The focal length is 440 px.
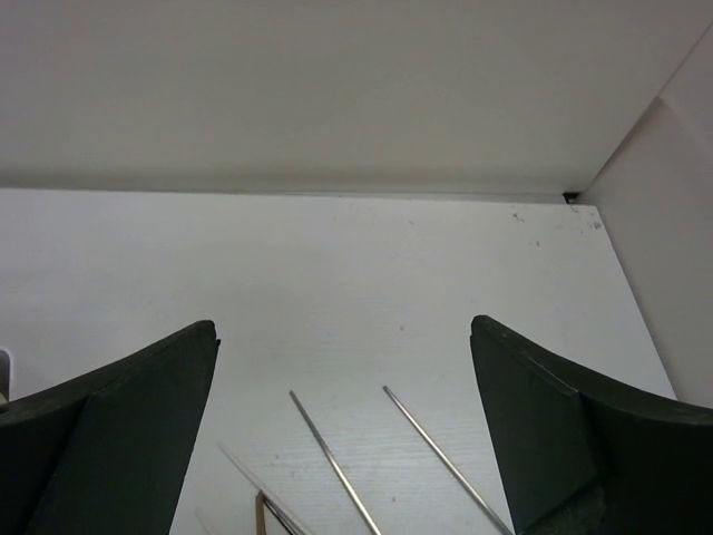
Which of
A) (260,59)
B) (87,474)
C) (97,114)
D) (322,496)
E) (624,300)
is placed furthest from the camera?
(624,300)

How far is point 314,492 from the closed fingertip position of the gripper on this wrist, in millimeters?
259

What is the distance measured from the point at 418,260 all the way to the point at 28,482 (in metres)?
0.435

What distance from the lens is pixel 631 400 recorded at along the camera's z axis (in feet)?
0.249

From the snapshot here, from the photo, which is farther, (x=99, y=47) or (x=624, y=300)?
(x=624, y=300)

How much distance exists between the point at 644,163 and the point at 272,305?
1.400 ft

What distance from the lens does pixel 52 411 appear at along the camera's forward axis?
0.073 meters

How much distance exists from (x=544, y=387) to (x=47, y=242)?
0.516 m

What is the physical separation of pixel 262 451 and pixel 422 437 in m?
0.137

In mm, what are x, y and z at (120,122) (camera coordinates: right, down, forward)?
(-240, -150, 440)

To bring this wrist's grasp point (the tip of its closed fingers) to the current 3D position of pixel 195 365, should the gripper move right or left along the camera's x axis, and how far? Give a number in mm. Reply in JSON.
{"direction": "left", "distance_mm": 43}

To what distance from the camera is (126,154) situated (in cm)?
47.9

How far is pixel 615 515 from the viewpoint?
0.068 m

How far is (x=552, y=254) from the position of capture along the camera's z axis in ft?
1.648

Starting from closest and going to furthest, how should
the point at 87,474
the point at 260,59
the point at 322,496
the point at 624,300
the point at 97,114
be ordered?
the point at 87,474 → the point at 322,496 → the point at 260,59 → the point at 97,114 → the point at 624,300

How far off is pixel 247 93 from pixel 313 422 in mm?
312

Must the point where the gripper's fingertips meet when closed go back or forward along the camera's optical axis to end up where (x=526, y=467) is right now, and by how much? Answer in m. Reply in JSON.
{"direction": "back", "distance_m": 0.048}

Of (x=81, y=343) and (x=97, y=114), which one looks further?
(x=97, y=114)

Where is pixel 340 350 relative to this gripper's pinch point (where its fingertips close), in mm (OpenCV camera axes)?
(-12, 56, 269)

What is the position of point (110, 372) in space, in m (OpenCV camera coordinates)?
(-0.055, 0.023, 0.097)

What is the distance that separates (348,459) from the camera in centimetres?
36.7

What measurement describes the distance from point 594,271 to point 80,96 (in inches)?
22.04

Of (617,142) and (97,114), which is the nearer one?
(97,114)

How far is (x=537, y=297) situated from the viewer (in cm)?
46.9

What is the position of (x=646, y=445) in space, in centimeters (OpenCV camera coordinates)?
(3.8, 2.3, 5.8)

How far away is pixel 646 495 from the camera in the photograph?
60 mm

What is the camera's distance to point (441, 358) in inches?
16.64
